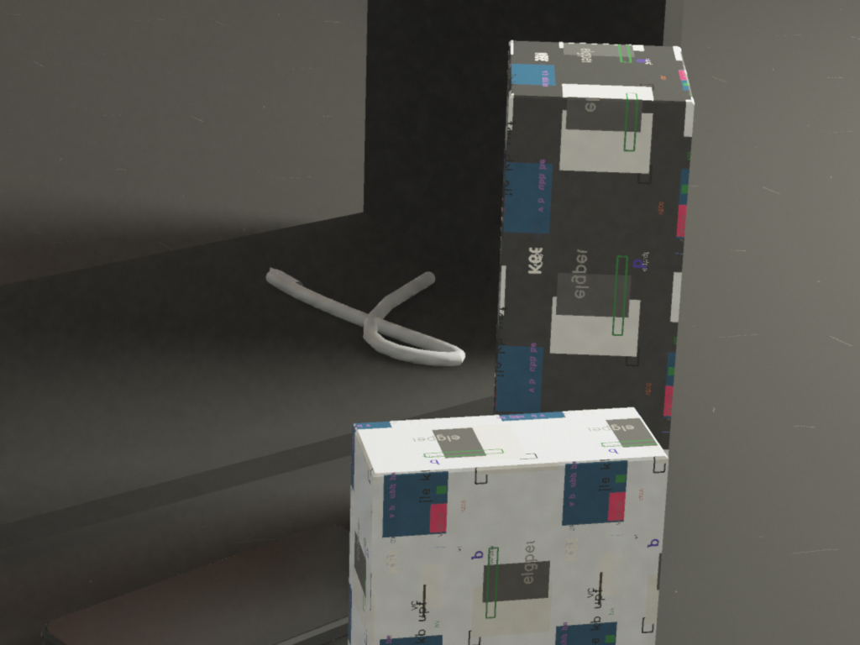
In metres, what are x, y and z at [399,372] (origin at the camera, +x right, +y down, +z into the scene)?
(-0.014, 0.023, 1.115)

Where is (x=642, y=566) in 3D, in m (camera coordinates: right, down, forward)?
(0.063, 0.072, 0.702)

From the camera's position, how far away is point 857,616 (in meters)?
0.931

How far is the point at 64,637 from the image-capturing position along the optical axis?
2.896 feet

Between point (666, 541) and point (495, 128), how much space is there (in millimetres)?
294

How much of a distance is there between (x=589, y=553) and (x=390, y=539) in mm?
60

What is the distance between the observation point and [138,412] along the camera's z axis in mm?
1064

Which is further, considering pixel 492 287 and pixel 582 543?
pixel 492 287

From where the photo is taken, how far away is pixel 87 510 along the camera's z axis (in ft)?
3.221

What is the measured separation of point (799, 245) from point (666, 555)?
1.283 feet

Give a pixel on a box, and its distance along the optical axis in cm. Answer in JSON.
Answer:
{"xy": [592, 229], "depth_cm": 90.2}

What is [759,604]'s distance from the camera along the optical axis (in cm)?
93.9

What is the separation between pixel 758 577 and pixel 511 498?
30.0 cm

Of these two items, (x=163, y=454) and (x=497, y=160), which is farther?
(x=497, y=160)

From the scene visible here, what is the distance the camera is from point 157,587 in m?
0.920

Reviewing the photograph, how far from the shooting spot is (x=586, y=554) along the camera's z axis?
0.697 meters

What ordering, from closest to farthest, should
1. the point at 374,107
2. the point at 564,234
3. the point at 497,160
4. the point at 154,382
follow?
the point at 564,234 → the point at 154,382 → the point at 497,160 → the point at 374,107

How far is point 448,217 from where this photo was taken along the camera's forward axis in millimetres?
1254
